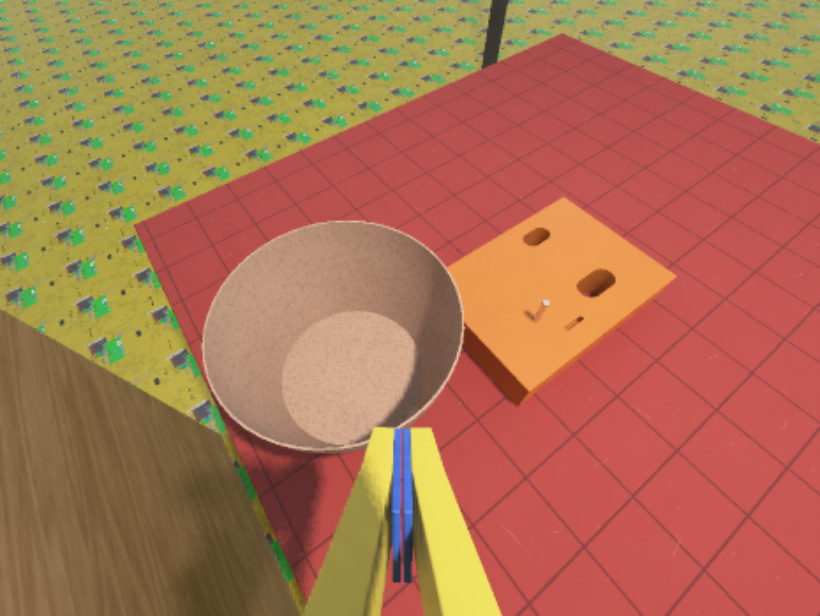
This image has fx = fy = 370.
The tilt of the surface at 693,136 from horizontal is 0 deg.
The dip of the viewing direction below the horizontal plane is 58 deg.
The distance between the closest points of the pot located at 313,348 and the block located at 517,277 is 2 centimetres.
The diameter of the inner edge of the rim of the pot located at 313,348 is 18 centimetres.
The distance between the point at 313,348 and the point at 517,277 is 21 centimetres.
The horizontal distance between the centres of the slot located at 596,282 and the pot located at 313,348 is 24 centimetres.
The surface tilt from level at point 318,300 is 74 deg.
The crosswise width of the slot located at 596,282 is 2 centimetres.
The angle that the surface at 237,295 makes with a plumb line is 8 deg.
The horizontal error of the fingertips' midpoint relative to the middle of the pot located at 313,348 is 13 centimetres.
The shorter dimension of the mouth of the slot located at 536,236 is 2 centimetres.
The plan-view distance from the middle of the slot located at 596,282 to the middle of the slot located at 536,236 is 7 centimetres.
